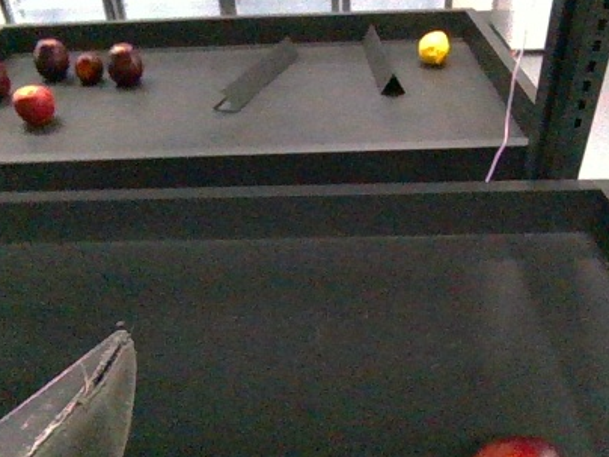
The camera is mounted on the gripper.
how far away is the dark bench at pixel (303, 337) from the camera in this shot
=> 0.665 meters
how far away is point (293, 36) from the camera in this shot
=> 1.469 meters
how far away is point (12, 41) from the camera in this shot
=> 1.478 meters
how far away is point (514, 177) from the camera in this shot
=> 0.869 meters
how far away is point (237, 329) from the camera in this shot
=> 0.679 meters
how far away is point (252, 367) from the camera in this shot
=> 0.633 meters
